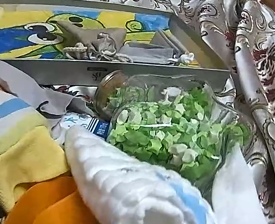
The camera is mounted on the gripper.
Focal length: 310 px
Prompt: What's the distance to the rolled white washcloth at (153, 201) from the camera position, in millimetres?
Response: around 156mm

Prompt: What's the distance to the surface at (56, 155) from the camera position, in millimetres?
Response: around 219mm

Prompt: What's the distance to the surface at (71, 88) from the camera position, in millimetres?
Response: around 358mm

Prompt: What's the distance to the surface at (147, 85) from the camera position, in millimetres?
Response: around 324mm

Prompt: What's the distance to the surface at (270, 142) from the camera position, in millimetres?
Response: around 315mm

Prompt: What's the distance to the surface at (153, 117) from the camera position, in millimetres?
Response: around 287mm

